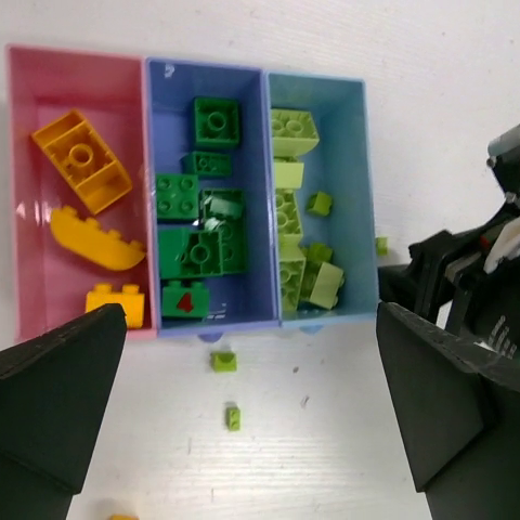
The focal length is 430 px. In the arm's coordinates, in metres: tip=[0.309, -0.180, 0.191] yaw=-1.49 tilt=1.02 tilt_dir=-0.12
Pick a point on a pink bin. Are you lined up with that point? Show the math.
Pink bin: at (52, 81)
Spot straight below the gripper: (189, 309)
Gap right in the picture ≈ -0.090 m
Gap up in the picture ≈ 0.145 m
Picture right, in the arm's axes = (cos(yaw), sin(yaw)) = (cos(-1.49), sin(-1.49)) = (0.081, -0.997)
Picture up, in the arm's axes = (-sin(yaw), cos(yaw)) = (0.997, 0.081)
Move = gap right × picture right + gap up × picture up = -0.090 × (0.081, -0.997) + 0.145 × (0.997, 0.081) = (0.137, 0.101) m
Target = tip + move = (0.309, -0.180) + (0.137, 0.101) = (0.446, -0.079) m
Distance to move = √(0.137² + 0.101²) = 0.170 m
Lined up (within 0.02 m)? 0.170 ≥ 0.02, so no
